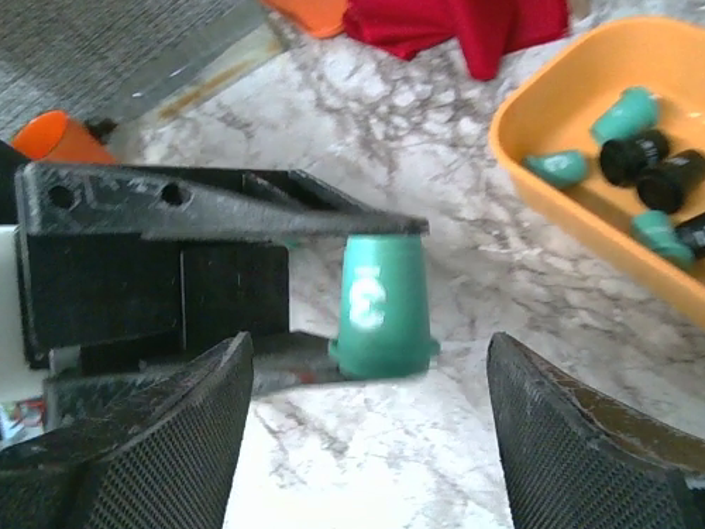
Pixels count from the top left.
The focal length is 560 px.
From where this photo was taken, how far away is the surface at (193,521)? 10.5 centimetres
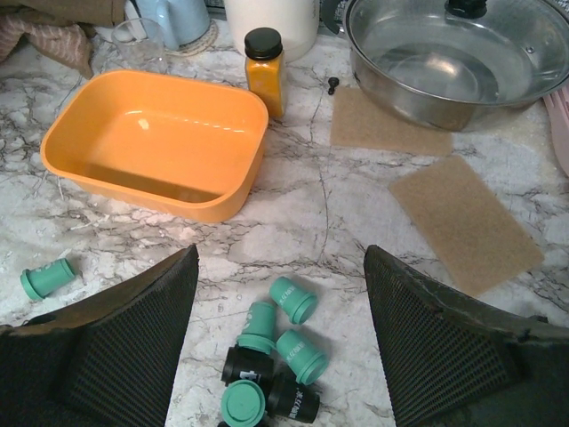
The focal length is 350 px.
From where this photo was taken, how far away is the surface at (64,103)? 50.8 centimetres
